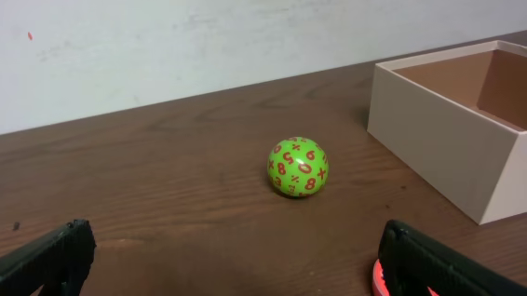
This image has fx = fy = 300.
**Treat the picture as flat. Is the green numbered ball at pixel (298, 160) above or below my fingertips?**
above

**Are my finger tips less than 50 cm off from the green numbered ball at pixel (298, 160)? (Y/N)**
Y

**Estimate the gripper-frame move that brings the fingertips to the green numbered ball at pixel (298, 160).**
right by 6.9 cm / down by 9.3 cm / forward by 19.3 cm

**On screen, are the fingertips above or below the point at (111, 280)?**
above

